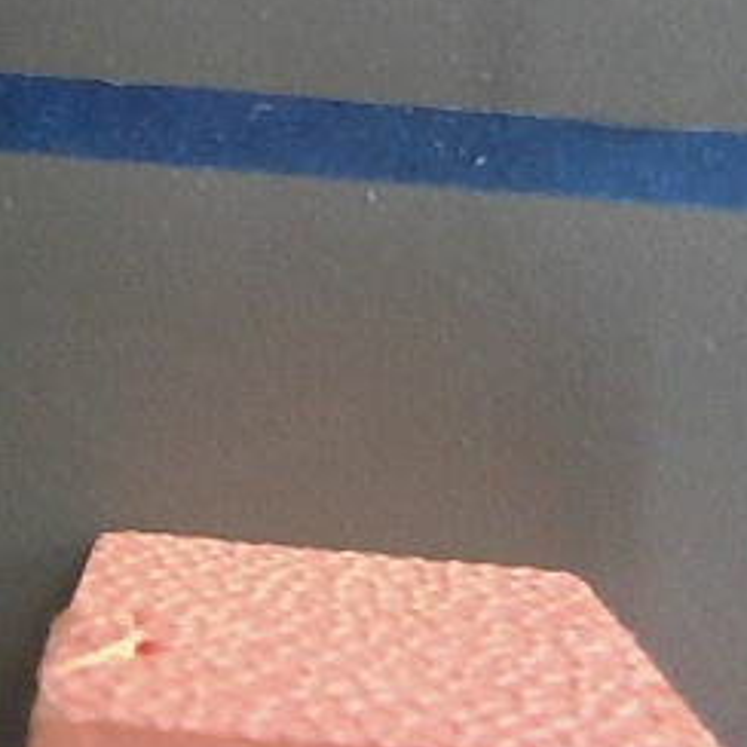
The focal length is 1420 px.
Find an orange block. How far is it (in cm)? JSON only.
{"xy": [274, 724], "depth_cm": 11.9}
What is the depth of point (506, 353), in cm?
17.5
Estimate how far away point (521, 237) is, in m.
0.17
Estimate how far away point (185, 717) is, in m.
0.12
